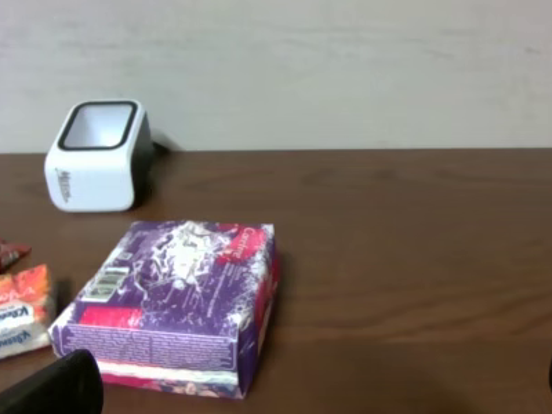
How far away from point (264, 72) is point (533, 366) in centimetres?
43.2

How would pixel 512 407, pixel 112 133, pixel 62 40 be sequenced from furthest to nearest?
pixel 62 40, pixel 112 133, pixel 512 407

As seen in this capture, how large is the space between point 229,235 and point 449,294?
0.18 m

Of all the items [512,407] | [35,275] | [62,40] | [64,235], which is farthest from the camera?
[62,40]

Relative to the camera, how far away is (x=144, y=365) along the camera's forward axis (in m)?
0.27

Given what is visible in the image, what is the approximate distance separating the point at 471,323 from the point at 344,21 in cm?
37.3

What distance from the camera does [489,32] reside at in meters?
0.51

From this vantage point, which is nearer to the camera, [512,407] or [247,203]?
[512,407]

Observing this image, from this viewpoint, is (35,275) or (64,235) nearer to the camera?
(35,275)

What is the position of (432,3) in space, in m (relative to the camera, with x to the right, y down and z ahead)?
(0.181, -0.234, 0.505)

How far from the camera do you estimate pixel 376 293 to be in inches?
13.85

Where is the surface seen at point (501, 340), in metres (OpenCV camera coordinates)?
(0.160, 0.094, 0.300)

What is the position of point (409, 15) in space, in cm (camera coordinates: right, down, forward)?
(15.6, -22.2, 51.3)

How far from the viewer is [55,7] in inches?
21.41

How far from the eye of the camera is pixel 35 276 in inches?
13.89

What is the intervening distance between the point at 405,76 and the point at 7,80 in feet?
1.63

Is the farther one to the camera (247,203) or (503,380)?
(247,203)

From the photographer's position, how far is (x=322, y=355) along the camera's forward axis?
0.989 feet

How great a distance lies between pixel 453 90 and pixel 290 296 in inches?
14.18

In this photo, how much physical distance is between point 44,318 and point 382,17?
1.496 ft

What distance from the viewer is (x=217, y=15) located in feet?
1.75

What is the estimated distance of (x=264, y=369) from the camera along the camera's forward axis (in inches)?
11.65

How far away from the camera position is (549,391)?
0.26 metres
